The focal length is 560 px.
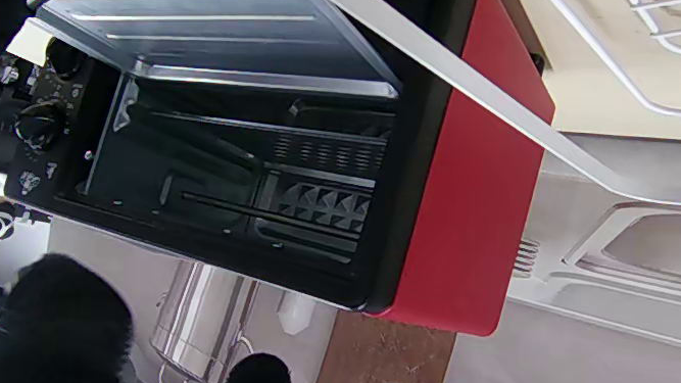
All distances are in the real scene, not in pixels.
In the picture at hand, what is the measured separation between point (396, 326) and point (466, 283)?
0.264 metres

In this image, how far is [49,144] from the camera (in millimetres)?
404

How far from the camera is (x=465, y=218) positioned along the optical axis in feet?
0.942

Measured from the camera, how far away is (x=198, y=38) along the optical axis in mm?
338

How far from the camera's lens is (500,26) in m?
0.289

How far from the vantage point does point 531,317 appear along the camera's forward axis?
0.492 metres

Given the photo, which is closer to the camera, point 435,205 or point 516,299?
point 435,205

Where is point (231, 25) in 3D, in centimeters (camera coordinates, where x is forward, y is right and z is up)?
(30.7, -5.5, 8.6)

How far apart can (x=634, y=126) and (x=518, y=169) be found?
0.160 metres

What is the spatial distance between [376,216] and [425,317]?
0.208 feet

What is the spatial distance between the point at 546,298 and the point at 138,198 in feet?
1.138

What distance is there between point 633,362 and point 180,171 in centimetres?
40.0

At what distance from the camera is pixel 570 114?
44.5cm

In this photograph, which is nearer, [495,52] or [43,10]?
[495,52]

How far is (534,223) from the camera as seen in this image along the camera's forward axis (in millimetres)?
502

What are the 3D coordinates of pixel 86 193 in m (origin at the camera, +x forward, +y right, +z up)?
(0.398, -0.171, -0.003)

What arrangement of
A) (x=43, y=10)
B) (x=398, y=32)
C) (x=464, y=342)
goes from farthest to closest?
(x=464, y=342), (x=43, y=10), (x=398, y=32)

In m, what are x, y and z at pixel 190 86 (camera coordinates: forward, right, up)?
(0.426, -0.107, 0.075)

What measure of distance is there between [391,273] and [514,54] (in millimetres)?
147

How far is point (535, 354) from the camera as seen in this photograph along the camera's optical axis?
0.482 m

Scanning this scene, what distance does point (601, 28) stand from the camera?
1.003 feet

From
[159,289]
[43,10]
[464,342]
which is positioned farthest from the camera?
[159,289]

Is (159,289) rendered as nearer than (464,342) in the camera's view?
No
